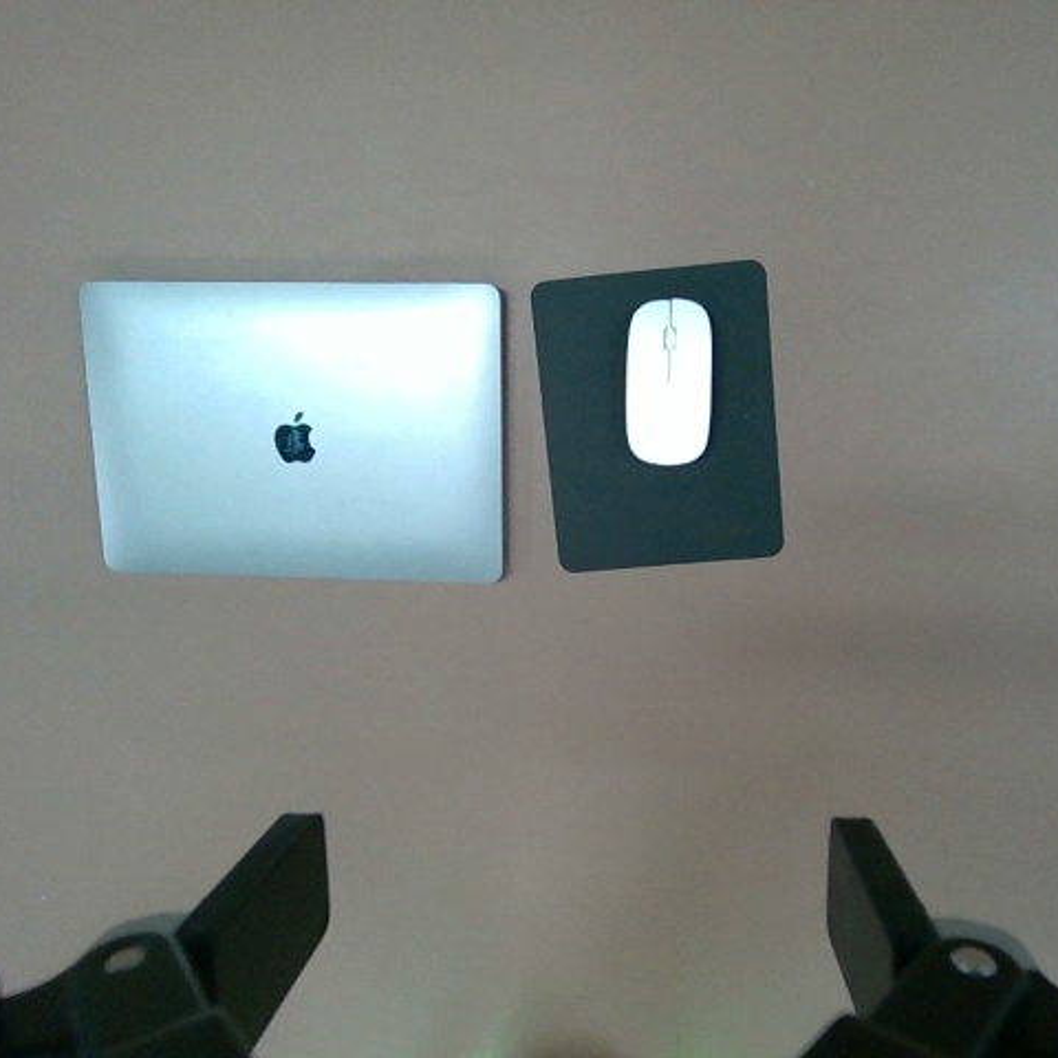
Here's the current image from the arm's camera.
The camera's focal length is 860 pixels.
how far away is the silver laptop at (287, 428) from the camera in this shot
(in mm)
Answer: approximately 615 millimeters
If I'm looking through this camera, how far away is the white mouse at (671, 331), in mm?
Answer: approximately 581 millimeters
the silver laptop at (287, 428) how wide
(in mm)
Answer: approximately 212 millimeters
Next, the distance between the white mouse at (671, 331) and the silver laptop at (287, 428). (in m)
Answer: approximately 0.284 meters
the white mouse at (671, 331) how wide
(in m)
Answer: approximately 0.057 meters
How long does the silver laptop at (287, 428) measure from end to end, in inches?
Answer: approximately 12.0 inches
